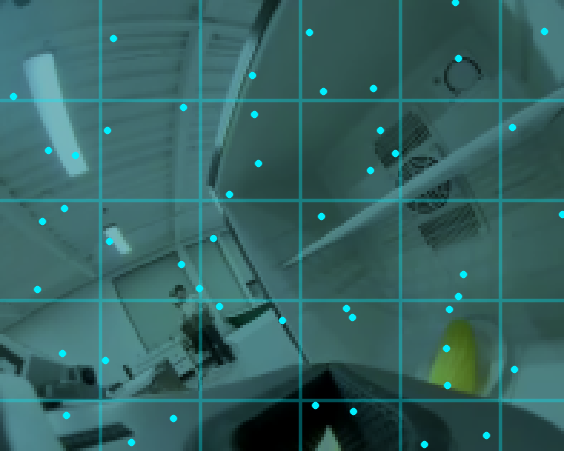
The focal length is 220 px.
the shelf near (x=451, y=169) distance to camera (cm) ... 11.5
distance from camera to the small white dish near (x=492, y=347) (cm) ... 18.4
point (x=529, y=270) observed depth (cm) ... 16.7
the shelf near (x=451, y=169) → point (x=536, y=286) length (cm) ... 24.2
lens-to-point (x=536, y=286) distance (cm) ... 15.8
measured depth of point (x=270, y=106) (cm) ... 23.0
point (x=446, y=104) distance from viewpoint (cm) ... 21.8
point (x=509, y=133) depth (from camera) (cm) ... 8.0
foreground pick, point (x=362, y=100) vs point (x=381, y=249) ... point (x=362, y=100)
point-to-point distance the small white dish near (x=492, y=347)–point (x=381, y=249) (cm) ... 24.5
